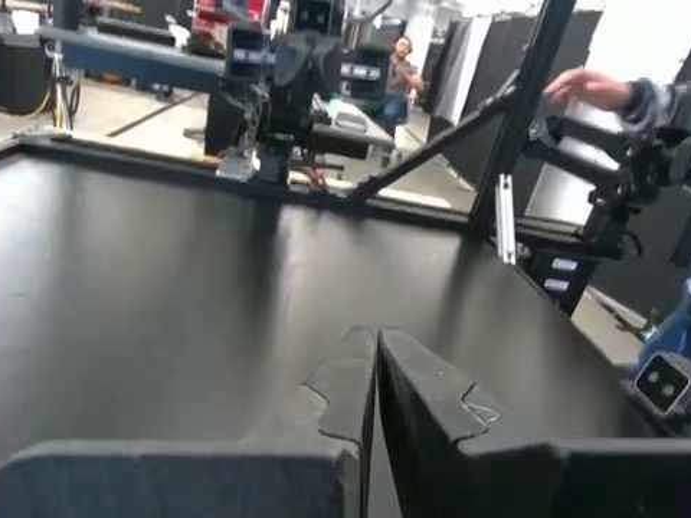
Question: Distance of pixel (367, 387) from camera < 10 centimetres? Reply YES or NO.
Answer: YES

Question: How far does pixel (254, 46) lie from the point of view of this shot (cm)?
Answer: Roughly 53 centimetres

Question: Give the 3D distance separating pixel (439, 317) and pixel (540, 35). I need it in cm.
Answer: Roughly 48 centimetres

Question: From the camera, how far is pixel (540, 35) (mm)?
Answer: Roughly 690 millimetres

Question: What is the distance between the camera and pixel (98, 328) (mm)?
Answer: Roughly 345 millimetres

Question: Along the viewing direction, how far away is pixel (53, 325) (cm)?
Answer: Roughly 34 centimetres

